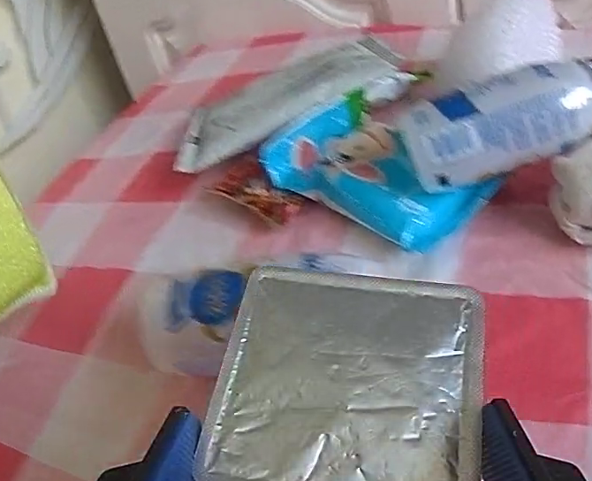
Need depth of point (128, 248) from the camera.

Point (128, 248) has a depth from the camera of 30.0 centimetres.

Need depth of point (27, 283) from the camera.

Point (27, 283) has a depth from the camera of 21.8 centimetres.

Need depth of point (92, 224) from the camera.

Point (92, 224) has a depth from the camera of 33.2 centimetres.

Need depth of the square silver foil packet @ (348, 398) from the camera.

The square silver foil packet @ (348, 398) has a depth from the camera of 11.9 centimetres.

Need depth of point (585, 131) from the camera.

Point (585, 131) has a depth from the camera of 20.3 centimetres.

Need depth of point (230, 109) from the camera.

Point (230, 109) has a depth from the camera of 33.1 centimetres.

